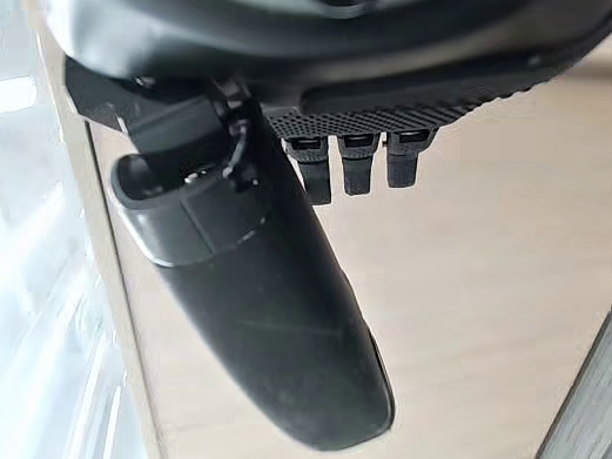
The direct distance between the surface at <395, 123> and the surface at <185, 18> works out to 0.053 metres.
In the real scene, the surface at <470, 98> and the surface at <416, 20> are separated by 0.022 metres, point to point.
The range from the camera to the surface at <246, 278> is 0.055 metres.
